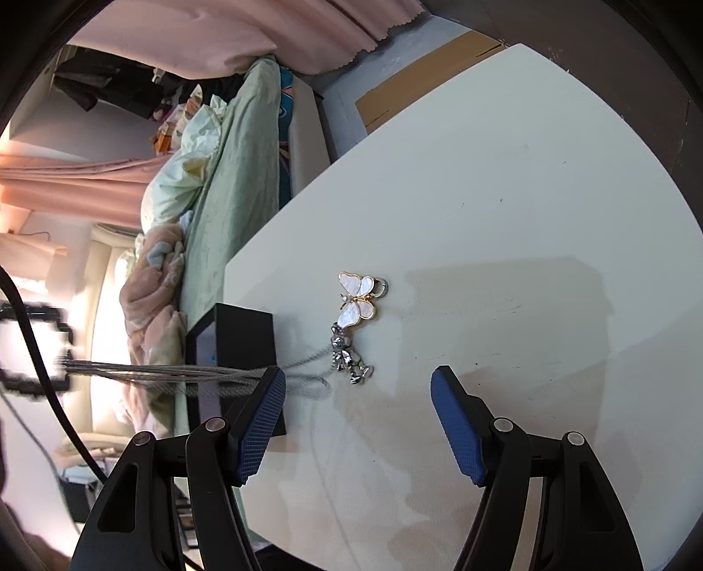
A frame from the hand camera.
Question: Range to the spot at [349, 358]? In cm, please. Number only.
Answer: 17.2

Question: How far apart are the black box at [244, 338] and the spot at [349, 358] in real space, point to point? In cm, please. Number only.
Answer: 10.0

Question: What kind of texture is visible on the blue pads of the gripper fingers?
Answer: A fine ridged texture

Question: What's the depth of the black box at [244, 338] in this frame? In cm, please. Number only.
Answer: 21.4

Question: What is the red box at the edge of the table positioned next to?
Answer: The box is black, not red; it is beside the bed.

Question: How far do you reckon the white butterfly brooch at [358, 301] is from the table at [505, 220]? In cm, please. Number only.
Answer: 10.3

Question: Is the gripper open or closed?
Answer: Open

